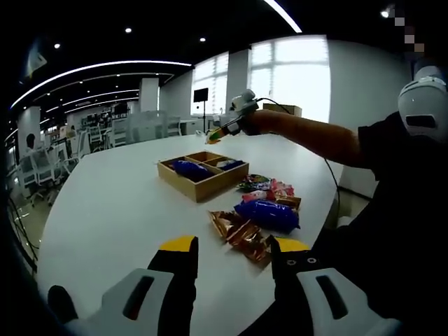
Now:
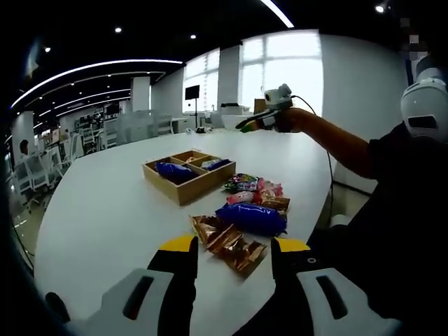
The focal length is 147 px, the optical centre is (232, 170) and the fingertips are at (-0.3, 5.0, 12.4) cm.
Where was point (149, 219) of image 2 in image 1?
[166, 214]
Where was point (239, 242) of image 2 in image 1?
[257, 235]
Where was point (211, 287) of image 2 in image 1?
[227, 279]
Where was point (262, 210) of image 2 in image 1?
[277, 206]
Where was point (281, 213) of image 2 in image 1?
[293, 210]
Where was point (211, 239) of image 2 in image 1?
[230, 233]
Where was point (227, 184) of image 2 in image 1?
[242, 183]
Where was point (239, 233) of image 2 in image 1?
[257, 228]
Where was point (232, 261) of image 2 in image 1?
[251, 252]
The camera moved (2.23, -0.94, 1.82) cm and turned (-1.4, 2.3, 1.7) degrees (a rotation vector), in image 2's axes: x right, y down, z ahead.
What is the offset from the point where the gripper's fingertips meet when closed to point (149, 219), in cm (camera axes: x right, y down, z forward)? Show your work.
In image 1: (166, 214)
Lens distortion: too large to triangulate
Depth by eye ≈ 24.3 cm
Right of the camera ≈ -16.2 cm
Down from the camera ≈ 9.7 cm
From the fingertips = (right, down, depth) - fingertips = (-16.2, 9.7, 24.3) - (-0.3, 5.0, 12.4) = (-15.9, 4.7, 11.9) cm
If I closed now, would that point be between the fingertips? no
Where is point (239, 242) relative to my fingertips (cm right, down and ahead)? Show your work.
In image 1: (257, 235)
Lens distortion: too large to triangulate
Depth by eye ≈ 19.0 cm
Right of the camera ≈ 1.0 cm
Down from the camera ≈ 10.3 cm
From the fingertips = (right, down, depth) - fingertips = (1.0, 10.3, 19.0) - (-0.3, 5.0, 12.4) = (1.3, 5.3, 6.6) cm
If I closed now, would that point be between the fingertips? no
